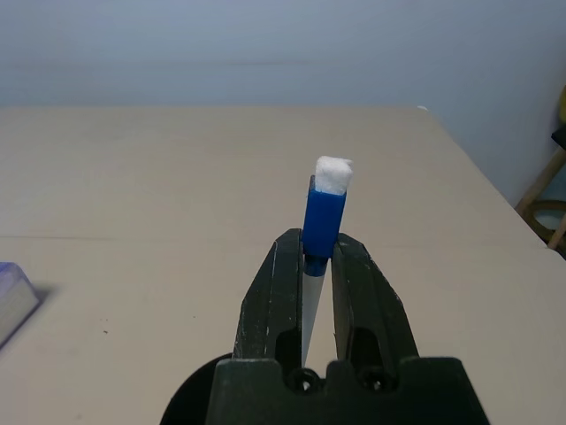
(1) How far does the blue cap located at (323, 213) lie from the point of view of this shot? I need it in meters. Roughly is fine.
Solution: 0.11
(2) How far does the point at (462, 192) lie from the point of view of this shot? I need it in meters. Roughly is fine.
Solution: 0.57
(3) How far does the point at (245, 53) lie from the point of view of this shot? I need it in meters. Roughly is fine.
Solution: 1.31
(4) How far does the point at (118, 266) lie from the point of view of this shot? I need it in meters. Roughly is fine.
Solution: 0.43
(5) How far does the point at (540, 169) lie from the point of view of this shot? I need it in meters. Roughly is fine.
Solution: 1.47
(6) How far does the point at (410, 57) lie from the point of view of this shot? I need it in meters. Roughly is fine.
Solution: 1.27
